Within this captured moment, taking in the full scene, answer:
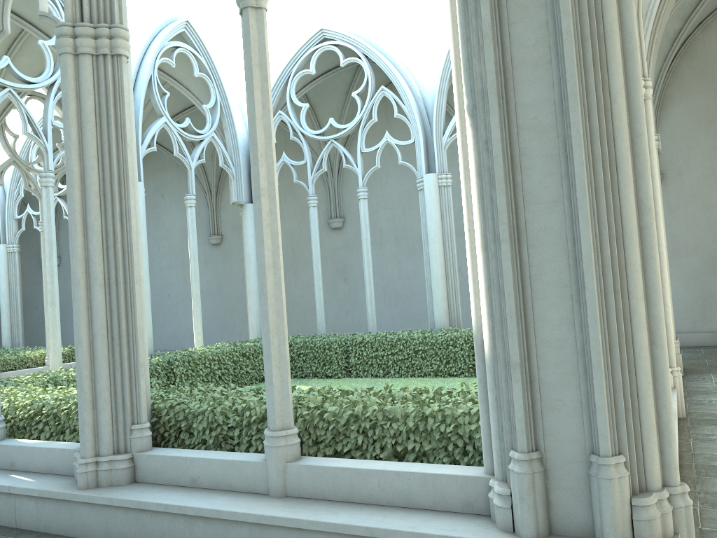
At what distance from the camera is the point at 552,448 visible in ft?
10.8

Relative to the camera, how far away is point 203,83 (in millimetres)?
14155

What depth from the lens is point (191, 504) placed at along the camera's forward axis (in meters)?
4.25

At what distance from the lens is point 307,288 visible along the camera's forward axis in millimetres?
19081

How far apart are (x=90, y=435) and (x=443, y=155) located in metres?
9.44

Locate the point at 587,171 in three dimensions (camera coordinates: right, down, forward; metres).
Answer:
(1.17, -0.50, 3.18)

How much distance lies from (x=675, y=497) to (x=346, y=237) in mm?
15512

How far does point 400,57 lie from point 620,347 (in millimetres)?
12334

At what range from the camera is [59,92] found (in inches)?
404

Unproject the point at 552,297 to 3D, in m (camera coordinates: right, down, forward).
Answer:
(1.04, 0.15, 3.31)

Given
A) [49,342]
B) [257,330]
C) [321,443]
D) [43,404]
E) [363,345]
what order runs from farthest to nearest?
[257,330] > [363,345] > [49,342] > [43,404] > [321,443]

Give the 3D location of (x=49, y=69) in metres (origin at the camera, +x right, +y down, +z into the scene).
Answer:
(-5.03, -3.24, 10.10)

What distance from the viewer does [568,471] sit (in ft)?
10.7

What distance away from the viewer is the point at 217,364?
38.1 ft

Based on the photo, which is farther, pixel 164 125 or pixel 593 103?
pixel 164 125

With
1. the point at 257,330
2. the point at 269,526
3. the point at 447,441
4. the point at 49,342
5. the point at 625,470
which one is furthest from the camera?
the point at 257,330

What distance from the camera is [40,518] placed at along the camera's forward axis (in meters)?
4.98

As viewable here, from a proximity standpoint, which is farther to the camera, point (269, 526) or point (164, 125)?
point (164, 125)

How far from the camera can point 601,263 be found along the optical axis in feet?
10.5

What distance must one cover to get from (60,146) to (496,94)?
15.0 metres

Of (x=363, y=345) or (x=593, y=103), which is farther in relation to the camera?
(x=363, y=345)

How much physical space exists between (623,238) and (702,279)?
504 inches

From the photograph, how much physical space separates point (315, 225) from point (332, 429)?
963 cm
